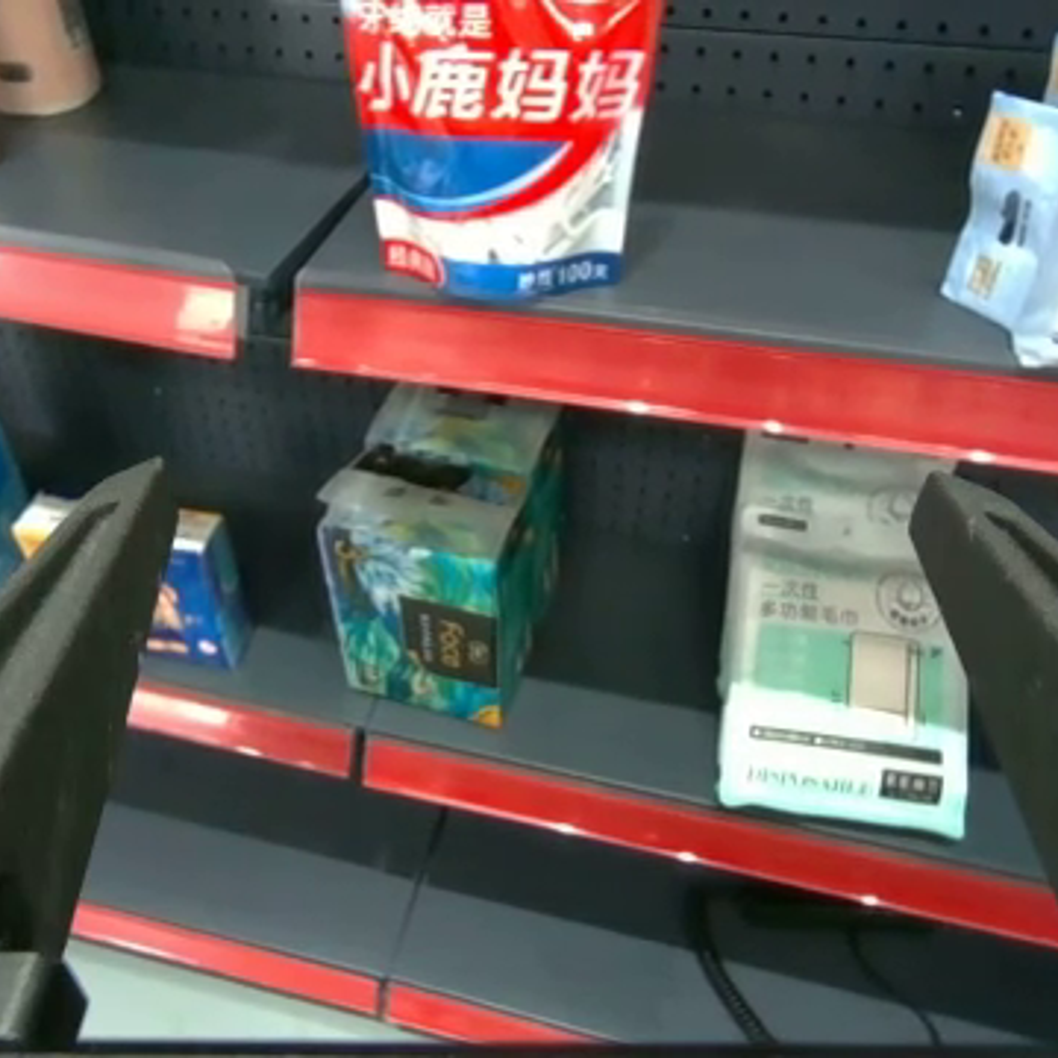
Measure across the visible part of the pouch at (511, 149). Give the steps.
Physical size ≈ 13.1 cm
Edges: (365, 149), (639, 149)
Size in the image = 639 − 365 = 274 px
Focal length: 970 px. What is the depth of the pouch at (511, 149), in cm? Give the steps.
Distance = focal length × physical size ÷ size in the image = 970 × 13.1 ÷ 274 = 46.4 cm
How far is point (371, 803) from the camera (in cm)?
108.3
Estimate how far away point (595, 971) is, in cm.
97.1
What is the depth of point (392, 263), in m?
0.506
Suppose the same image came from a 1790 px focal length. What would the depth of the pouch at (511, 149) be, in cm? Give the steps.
Distance = focal length × physical size ÷ size in the image = 1790 × 13.1 ÷ 274 = 85.6 cm
